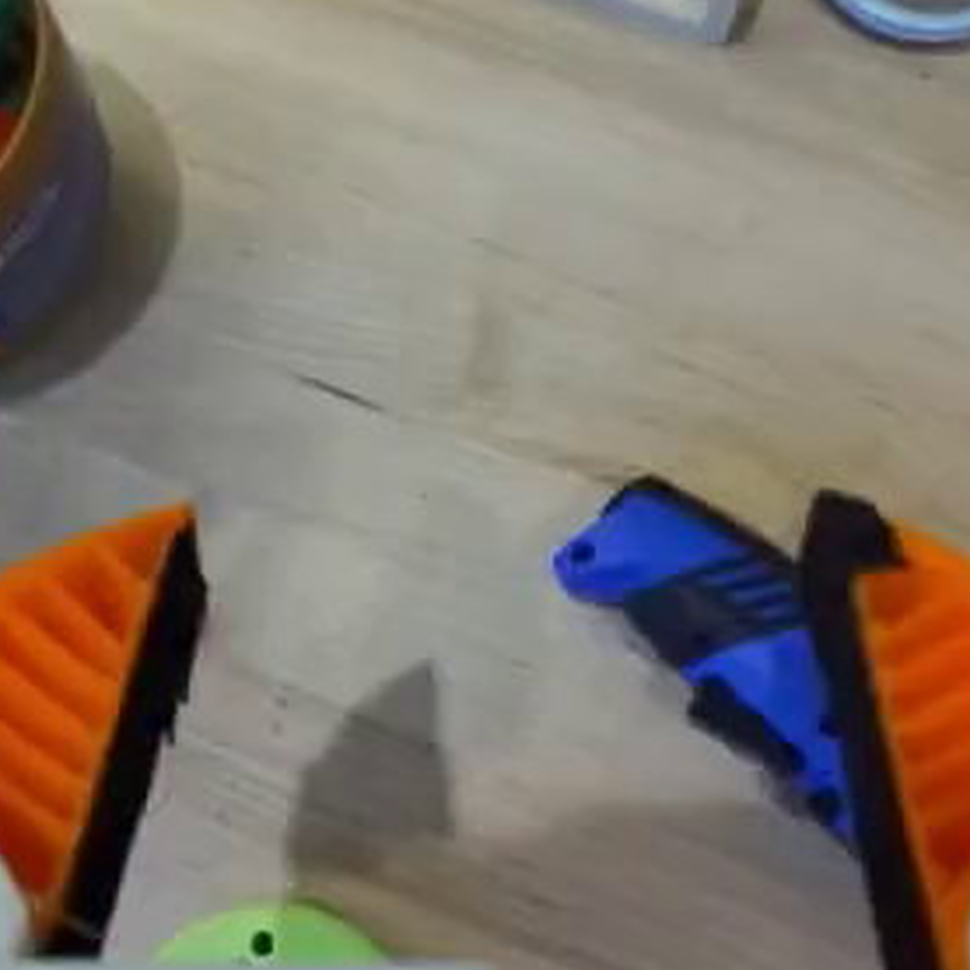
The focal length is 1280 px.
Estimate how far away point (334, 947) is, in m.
0.345
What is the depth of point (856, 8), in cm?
43.2
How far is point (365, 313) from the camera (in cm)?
41.7
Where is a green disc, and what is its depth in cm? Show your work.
Location: (288, 929)
Endpoints: (180, 934), (362, 934)
Span in pixels = 362 - 180 = 182 px
Physical span ~ 5.0 cm
Distance = focal length * physical span / span in pixels = 1280 * 5.0 / 182 = 35.2 cm
